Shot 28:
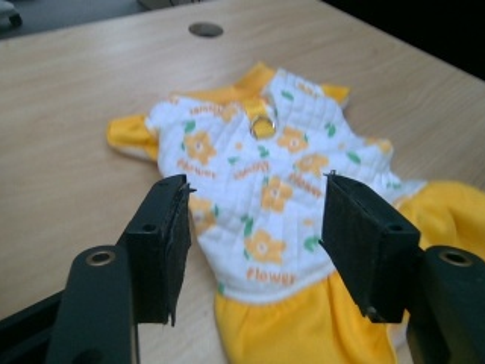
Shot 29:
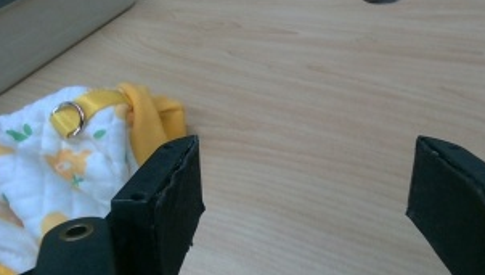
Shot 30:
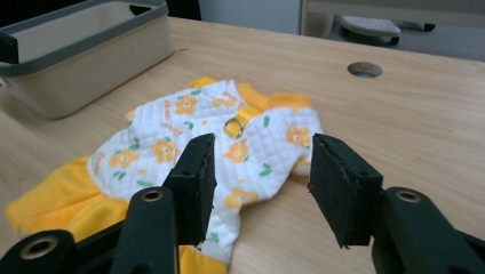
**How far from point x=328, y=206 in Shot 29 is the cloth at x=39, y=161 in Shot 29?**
Approx. 6.6 inches.

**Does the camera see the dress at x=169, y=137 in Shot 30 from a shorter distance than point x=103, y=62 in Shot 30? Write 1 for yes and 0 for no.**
1

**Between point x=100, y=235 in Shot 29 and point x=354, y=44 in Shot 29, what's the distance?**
Approx. 12.3 inches.

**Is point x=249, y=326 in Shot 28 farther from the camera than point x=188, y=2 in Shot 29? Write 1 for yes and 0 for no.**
0

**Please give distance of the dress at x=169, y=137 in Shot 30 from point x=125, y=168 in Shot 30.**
Approx. 2.0 inches.

